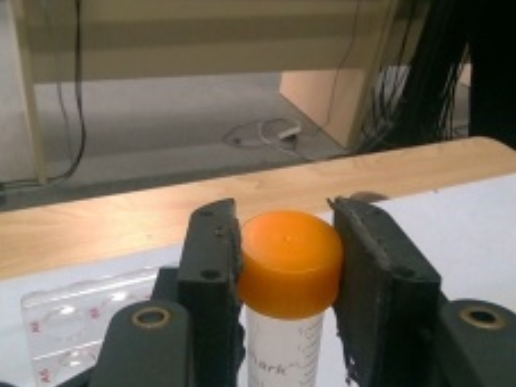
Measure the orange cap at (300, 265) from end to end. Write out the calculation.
True size ≈ 1.8 cm
Edge pixels: (244, 265), (339, 265)
Size in the image = 339 - 244 = 95 px
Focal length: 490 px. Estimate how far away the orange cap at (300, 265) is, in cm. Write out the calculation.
Distance from the camera = focal length * true size / size in the image = 490 * 1.8 / 95 = 9.3 cm
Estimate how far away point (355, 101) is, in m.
1.79
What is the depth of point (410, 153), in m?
0.55
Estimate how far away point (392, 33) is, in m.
1.66
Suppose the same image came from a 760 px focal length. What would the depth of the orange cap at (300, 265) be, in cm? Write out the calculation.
Distance from the camera = focal length * true size / size in the image = 760 * 1.8 / 95 = 14.4 cm
